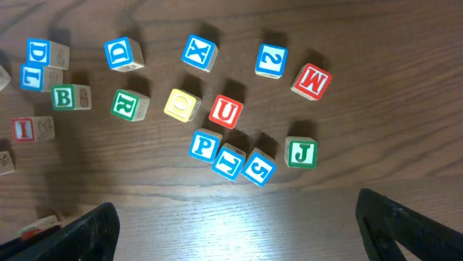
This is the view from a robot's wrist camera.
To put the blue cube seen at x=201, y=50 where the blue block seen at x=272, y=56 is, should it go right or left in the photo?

right

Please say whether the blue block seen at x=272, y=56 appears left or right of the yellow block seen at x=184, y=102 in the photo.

right

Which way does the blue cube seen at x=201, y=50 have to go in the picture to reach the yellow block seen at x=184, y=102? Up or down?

down

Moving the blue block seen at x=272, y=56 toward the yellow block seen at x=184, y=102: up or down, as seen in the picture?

down

